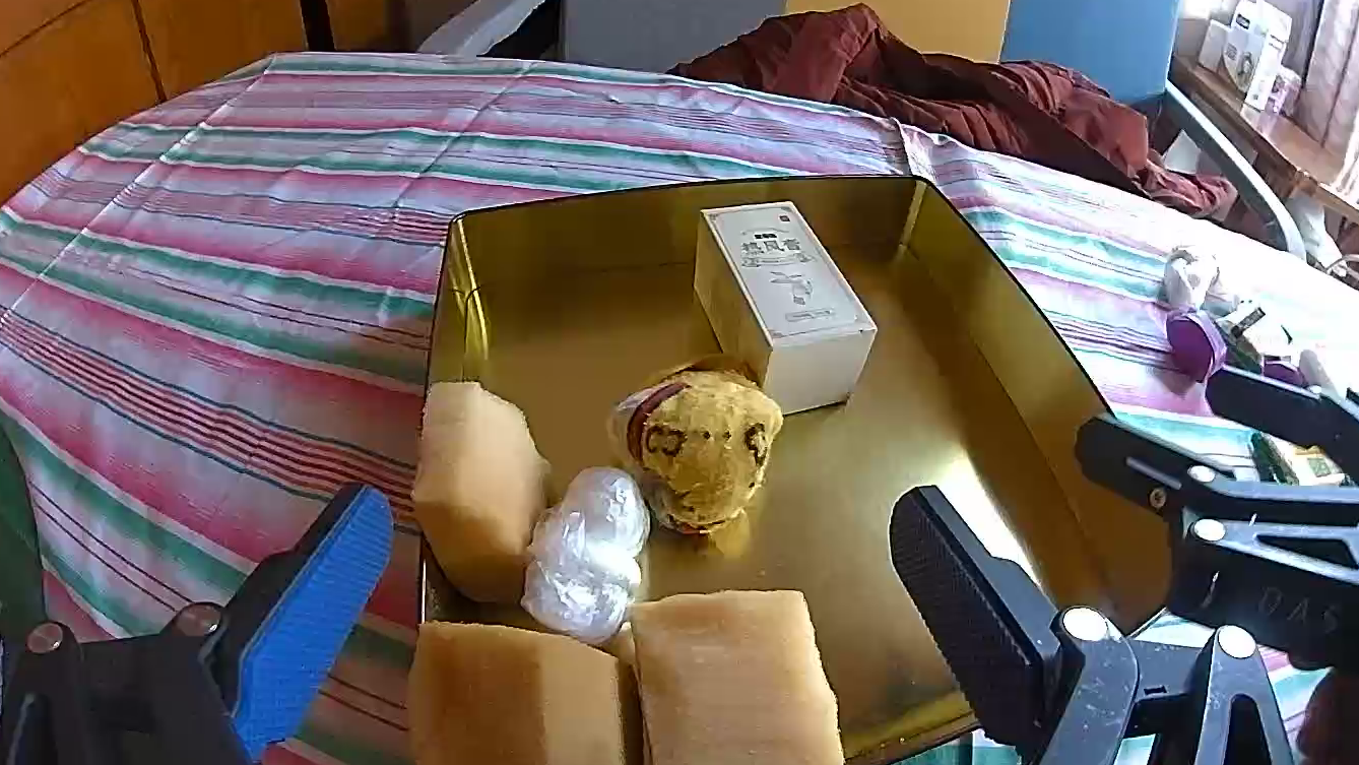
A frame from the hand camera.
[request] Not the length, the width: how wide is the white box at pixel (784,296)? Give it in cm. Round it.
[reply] 7 centimeters
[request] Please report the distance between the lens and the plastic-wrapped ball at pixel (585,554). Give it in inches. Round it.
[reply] 8 inches
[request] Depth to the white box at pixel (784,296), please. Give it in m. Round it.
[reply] 0.27 meters
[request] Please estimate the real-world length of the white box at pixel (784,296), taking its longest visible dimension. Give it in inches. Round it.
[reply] 5 inches
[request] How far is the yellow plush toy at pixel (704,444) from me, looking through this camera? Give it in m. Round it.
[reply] 0.21 meters
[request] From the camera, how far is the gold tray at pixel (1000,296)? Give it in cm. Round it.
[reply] 29 centimeters
